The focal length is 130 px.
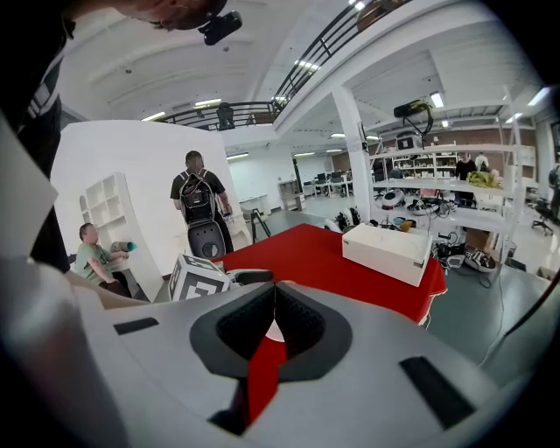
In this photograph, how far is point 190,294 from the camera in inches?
5.28

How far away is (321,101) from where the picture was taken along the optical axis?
1.83m

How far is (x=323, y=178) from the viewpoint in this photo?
6.08 meters

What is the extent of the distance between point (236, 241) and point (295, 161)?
15.971ft

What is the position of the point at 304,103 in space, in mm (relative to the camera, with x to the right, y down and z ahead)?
(546, -2366, 2147)

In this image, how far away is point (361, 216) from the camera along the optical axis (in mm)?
2028

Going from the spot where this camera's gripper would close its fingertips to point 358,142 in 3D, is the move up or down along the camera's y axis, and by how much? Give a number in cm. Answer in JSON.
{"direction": "up", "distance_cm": 120.3}

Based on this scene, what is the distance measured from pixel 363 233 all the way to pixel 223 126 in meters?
4.33

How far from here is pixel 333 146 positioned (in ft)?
18.20

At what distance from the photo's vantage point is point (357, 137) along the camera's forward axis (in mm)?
1591

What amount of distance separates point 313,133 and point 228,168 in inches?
145.76

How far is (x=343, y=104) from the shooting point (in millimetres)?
1505

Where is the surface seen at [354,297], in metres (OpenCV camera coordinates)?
(0.183, 0.184, 0.264)

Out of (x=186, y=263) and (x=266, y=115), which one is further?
(x=266, y=115)

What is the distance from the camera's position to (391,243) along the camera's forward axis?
28.6 centimetres

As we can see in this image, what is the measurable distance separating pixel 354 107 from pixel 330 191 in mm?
4816

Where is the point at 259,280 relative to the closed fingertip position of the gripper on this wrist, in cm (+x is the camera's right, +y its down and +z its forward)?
(-3.4, 7.9, 16.6)

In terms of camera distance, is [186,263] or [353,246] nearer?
[186,263]

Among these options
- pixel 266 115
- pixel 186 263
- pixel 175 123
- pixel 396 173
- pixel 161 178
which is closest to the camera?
pixel 186 263

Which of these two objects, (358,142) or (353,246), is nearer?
(353,246)

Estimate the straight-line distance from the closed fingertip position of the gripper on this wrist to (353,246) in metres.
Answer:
0.35

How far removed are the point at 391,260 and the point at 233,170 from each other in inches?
189.88

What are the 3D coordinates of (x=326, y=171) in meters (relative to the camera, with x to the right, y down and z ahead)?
(2.548, -2.564, 6.452)

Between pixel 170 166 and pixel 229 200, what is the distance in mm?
1102

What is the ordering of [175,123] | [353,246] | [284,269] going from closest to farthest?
[353,246] < [284,269] < [175,123]

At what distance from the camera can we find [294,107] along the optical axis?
7.810ft

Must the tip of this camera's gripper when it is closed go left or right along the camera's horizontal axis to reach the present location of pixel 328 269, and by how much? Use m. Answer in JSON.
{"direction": "right", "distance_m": 0.168}
